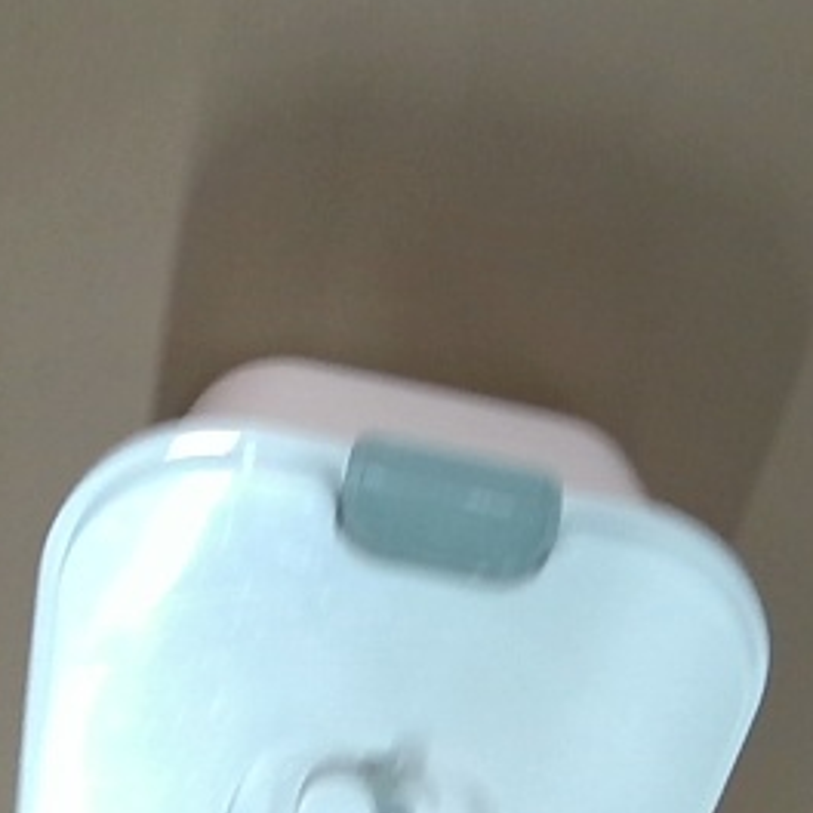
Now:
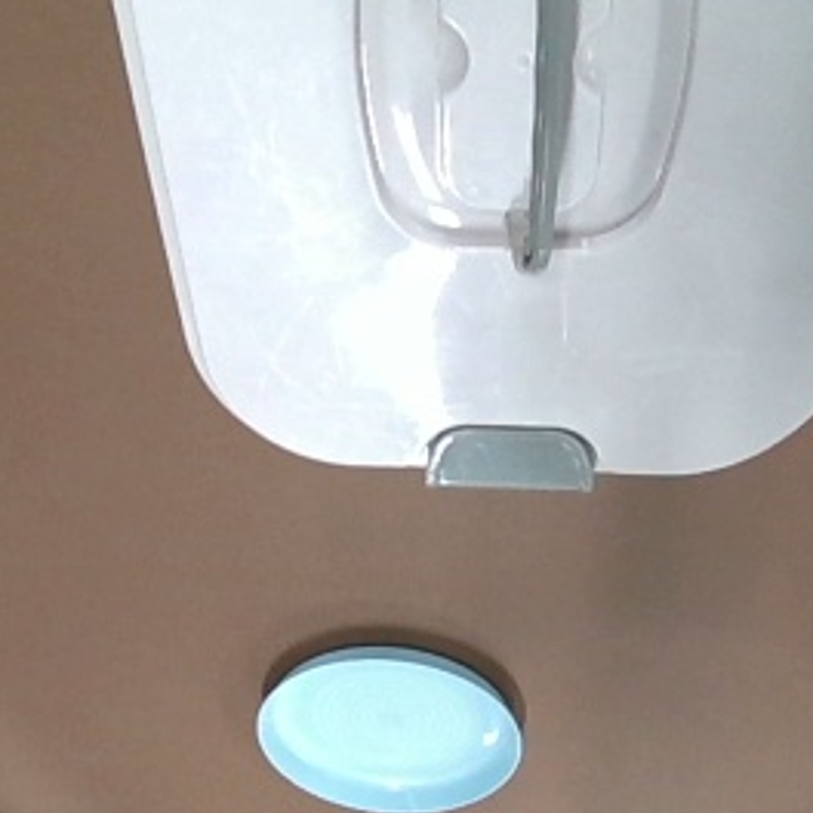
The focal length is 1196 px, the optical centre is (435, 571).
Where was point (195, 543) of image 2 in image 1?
out of view
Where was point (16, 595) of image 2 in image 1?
out of view
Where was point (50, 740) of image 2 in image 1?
out of view
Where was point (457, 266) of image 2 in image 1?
out of view
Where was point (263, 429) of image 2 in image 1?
out of view
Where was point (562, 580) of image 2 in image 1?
out of view
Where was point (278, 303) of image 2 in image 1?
out of view
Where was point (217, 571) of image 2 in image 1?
out of view
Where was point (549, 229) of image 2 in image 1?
out of view
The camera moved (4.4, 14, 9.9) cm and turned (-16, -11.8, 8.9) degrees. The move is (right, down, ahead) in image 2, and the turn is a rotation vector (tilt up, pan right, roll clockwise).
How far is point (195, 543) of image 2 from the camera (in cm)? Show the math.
Match in image 1: out of view, so can't triangulate
Depth ≈ 74.4 cm
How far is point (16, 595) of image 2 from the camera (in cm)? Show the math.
Match in image 1: out of view, so can't triangulate
Depth ≈ 79.0 cm
